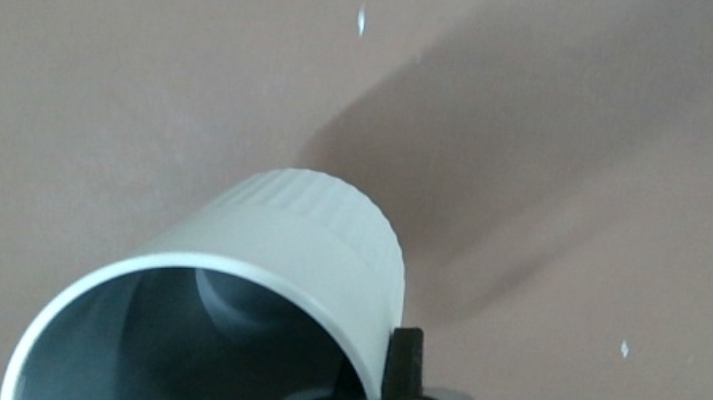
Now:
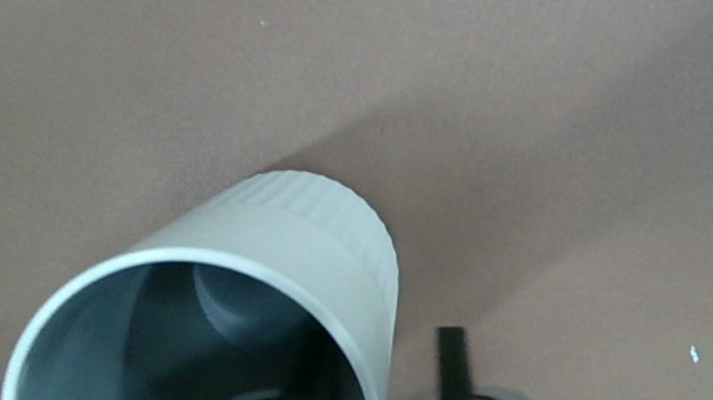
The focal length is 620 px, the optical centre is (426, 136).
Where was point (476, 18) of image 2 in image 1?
[439, 86]
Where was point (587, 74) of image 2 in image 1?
[532, 129]
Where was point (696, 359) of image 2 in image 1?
[626, 354]
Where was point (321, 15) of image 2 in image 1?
[311, 87]
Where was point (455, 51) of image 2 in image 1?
[423, 114]
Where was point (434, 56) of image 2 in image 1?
[406, 118]
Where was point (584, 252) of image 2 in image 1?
[534, 271]
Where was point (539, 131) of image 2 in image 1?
[494, 176]
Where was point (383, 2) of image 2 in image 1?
[362, 75]
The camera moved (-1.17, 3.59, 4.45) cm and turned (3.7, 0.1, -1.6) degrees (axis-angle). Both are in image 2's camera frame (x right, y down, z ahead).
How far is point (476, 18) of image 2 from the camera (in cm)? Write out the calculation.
Match in image 1: (439, 86)
Lens distortion: small
Corrected for the turn = (439, 86) rotated by (-3.7, -0.1, 1.6) degrees = (439, 127)
Shift in y = 127 - 18 = 109 px
Pixels from centre = 127 - 136 = -9 px
Depth = (focal length * move down - pixels from centre * move ahead) / shift = (620 * 3.59 - (-9) * 4.45) / 109 = (2225.8 - (-40.05)) / 109 = 2265.85 / 109 = 20.8 cm
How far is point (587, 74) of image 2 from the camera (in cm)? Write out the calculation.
Match in image 1: (532, 129)
Lens distortion: small
Corrected for the turn = (532, 129) rotated by (-3.7, -0.1, 1.6) degrees = (531, 172)
Shift in y = 172 - 74 = 98 px
Pixels from centre = 172 - 136 = 36 px
Depth = (focal length * move down - pixels from centre * move ahead) / shift = (620 * 3.59 - 36 * 4.45) / 98 = (2225.8 - 160.2) / 98 = 2065.6 / 98 = 21.1 cm
